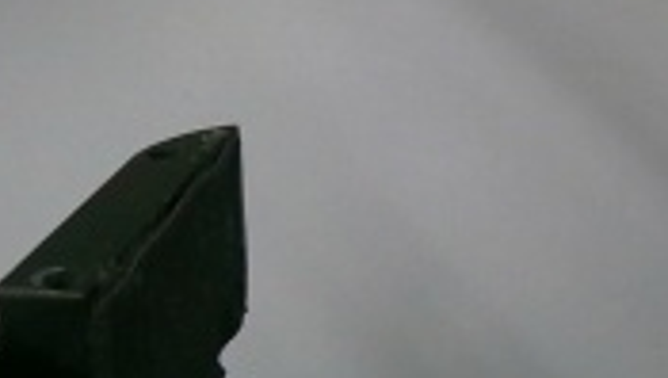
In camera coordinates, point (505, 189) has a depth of 7 inches.
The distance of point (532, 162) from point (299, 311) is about 2 inches.
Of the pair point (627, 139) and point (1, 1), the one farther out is point (1, 1).
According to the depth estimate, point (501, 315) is 6 inches from the camera.
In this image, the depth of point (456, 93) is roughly 7 inches.
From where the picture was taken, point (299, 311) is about 7 inches away.
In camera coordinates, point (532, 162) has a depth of 7 inches.
